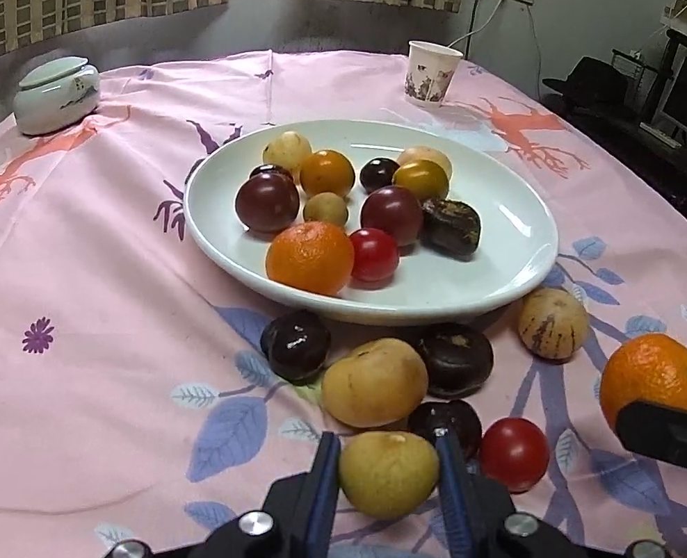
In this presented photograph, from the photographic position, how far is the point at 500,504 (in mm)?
81

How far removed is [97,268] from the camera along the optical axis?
0.258 metres

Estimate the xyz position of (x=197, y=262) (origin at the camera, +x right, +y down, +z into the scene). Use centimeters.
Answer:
(-9.3, -1.2, 26.2)

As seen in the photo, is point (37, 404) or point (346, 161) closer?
point (37, 404)

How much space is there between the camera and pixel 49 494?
0.142 m

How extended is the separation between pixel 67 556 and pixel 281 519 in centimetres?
12.9

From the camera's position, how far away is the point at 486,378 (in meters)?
0.199

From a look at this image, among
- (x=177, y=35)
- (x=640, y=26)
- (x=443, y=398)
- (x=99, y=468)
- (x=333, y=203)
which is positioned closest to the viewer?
(x=99, y=468)

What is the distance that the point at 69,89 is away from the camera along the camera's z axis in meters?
0.449

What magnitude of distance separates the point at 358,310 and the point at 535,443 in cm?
9.8

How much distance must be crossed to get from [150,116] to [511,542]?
1.765 ft

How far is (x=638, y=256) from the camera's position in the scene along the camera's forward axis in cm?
30.6

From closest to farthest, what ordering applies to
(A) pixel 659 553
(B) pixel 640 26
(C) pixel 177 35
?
(A) pixel 659 553
(C) pixel 177 35
(B) pixel 640 26

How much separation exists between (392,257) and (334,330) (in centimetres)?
5.3

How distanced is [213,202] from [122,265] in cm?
7.6

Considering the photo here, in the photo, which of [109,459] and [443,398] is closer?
[109,459]

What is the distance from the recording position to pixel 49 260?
26.1 cm

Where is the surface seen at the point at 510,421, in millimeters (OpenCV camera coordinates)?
(71, 60, 165)

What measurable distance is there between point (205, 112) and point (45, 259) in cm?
29.9

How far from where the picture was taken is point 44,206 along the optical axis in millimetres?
316

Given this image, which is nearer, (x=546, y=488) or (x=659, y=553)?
(x=659, y=553)

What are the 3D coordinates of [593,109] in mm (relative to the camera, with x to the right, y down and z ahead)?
(731, -543, 1064)

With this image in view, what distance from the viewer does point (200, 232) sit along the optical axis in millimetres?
239
